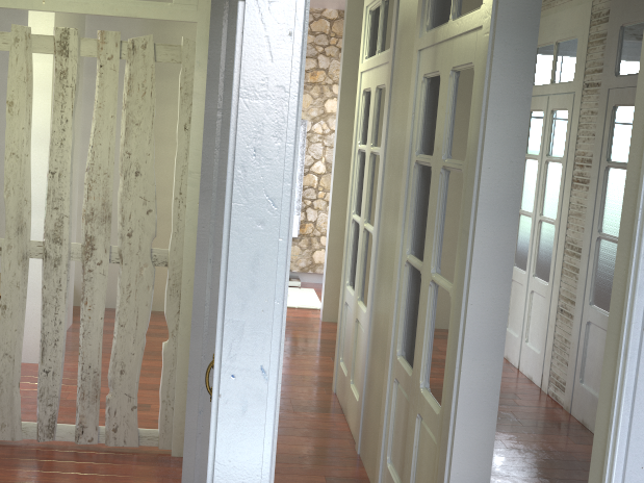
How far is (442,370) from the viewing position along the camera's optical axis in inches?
274

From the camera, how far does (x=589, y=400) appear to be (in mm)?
5810

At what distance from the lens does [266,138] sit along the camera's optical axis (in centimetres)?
172

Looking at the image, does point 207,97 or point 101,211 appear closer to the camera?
point 207,97

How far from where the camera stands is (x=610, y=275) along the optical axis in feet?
18.6

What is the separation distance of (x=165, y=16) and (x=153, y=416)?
2.28m

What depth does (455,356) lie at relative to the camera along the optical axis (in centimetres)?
312

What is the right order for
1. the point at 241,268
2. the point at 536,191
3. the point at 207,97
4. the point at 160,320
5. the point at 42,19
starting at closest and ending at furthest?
the point at 241,268 < the point at 207,97 < the point at 42,19 < the point at 536,191 < the point at 160,320

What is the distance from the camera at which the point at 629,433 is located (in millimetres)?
1867

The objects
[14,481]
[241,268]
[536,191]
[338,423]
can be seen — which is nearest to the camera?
[241,268]

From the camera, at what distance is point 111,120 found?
14.7 ft

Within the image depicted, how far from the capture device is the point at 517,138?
2.99 meters

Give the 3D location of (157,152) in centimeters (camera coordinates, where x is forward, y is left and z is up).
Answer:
(799, 144, 78)

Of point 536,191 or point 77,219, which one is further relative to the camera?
point 77,219

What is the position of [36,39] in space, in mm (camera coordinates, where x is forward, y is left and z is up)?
(4413, 1389, 987)

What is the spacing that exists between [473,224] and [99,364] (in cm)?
238

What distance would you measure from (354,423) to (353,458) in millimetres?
349

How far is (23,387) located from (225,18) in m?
3.53

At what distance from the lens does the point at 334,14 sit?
9.99 m

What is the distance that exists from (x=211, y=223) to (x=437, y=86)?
1623mm

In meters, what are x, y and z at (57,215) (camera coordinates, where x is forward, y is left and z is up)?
(4.51, 1.32, 0.13)

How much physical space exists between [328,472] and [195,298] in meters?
2.03

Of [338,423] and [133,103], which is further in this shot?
[338,423]
